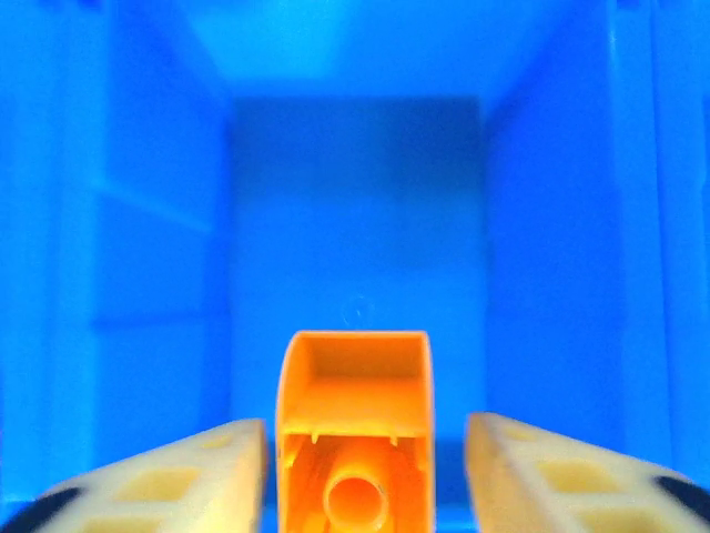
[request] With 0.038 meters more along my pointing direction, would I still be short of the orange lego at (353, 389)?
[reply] nope
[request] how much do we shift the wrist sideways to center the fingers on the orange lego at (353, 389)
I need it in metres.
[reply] My estimate is 0.003 meters to the left.
